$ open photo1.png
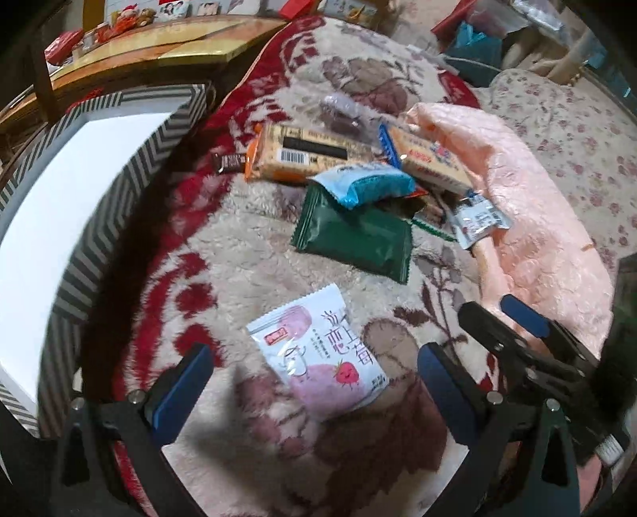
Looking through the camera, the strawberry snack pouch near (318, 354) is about 5.1in away.
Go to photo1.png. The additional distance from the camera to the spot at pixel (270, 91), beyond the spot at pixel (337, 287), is 4.8in.
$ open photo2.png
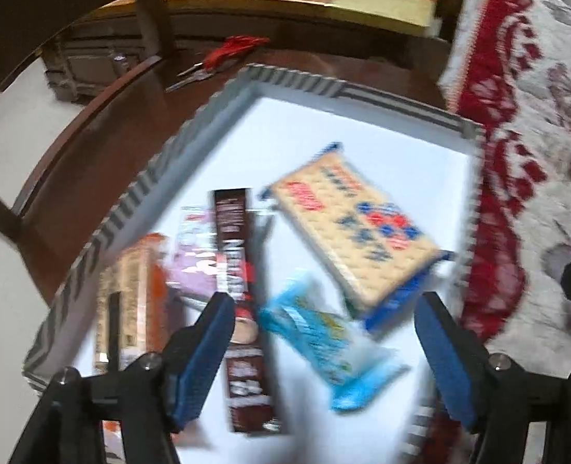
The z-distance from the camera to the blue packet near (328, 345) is 6.0in.
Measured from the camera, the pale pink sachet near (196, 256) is 7.5in away.
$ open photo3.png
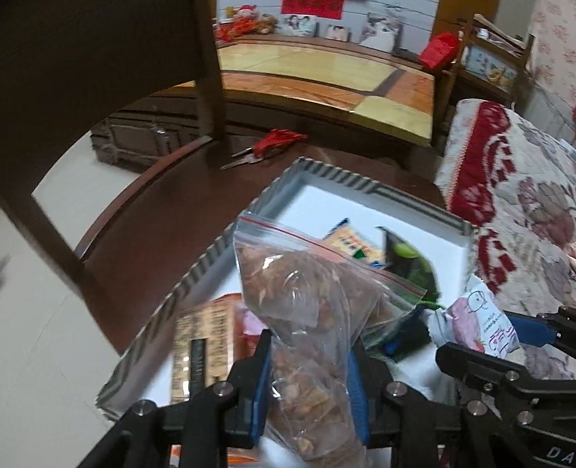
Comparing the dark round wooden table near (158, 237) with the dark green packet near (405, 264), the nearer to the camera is the dark green packet.
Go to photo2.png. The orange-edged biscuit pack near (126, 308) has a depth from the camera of 6.3in.
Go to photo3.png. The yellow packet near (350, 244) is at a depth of 9.3in.
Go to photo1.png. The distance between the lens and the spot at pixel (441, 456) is 5.4in.
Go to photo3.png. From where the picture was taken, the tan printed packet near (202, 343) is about 6.6in away.
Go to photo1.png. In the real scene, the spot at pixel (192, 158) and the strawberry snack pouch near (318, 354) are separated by 8.4in, point to point.
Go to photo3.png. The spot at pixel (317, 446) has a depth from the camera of 3.1in.
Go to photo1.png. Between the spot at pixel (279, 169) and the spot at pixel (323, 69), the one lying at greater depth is the spot at pixel (323, 69).
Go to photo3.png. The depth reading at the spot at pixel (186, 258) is 10.3in.
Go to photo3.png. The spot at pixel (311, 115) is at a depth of 21.4in.
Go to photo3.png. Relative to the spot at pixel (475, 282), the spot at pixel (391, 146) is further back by 14.5in.
